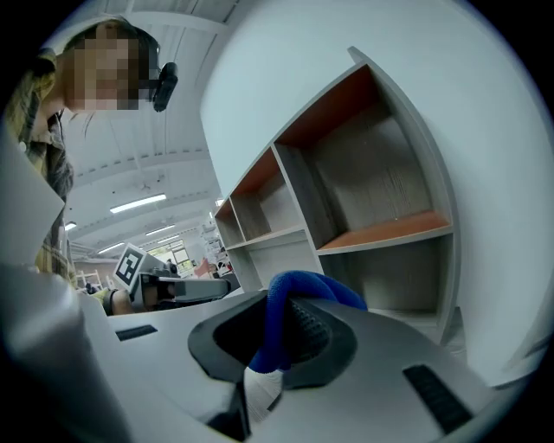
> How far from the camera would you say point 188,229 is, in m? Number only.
3.831
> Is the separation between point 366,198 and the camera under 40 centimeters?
Yes
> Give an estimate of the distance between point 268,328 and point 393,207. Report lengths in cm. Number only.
33.6
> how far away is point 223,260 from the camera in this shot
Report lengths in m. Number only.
4.102
